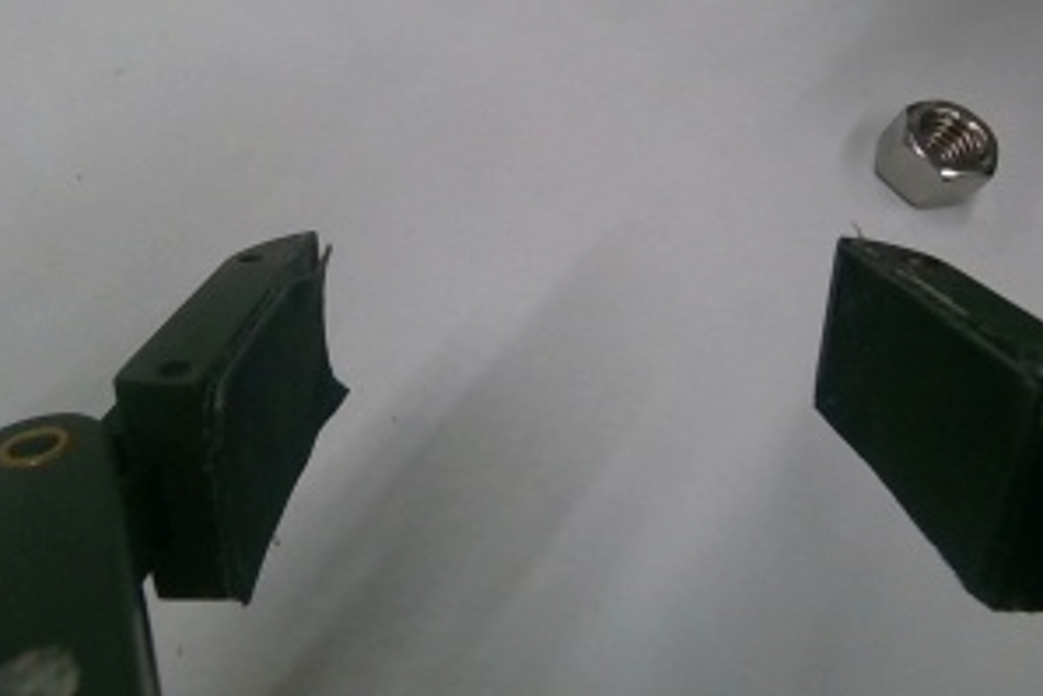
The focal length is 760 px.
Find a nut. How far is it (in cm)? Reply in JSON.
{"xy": [936, 145], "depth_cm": 16.2}
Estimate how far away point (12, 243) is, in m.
0.141
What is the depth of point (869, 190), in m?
0.171
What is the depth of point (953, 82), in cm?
19.1
